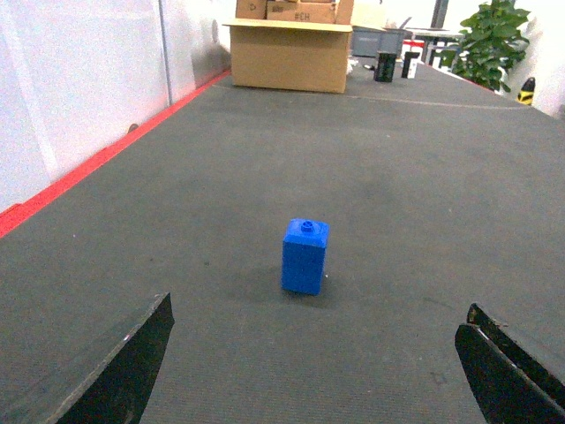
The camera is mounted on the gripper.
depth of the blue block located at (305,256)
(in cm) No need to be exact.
38

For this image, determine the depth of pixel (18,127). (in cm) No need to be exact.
57

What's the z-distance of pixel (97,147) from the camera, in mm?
783

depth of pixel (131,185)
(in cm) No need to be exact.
64

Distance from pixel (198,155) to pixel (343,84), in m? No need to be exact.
0.85

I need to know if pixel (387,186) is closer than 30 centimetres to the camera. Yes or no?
No

